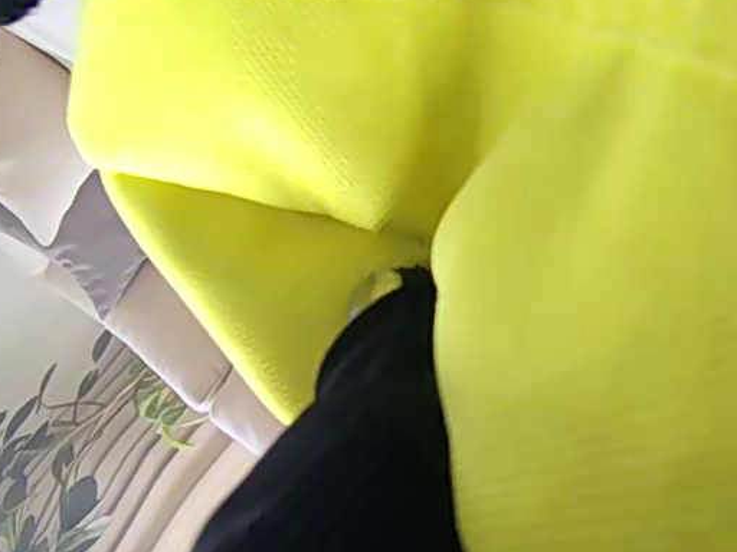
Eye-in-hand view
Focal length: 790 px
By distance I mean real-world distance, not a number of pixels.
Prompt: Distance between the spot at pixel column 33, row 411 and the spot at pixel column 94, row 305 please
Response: Approx. 12.1 centimeters.

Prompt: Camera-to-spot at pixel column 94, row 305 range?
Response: Approx. 89.7 centimeters.

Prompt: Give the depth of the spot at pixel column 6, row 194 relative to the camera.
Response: Approx. 100.5 centimeters.

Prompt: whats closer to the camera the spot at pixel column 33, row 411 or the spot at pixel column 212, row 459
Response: The spot at pixel column 212, row 459.

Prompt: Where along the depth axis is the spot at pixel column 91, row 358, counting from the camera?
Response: Approx. 86.8 centimeters.

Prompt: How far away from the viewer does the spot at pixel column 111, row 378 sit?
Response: Approx. 84.6 centimeters.

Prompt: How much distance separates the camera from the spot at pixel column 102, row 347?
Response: Approx. 86.7 centimeters.

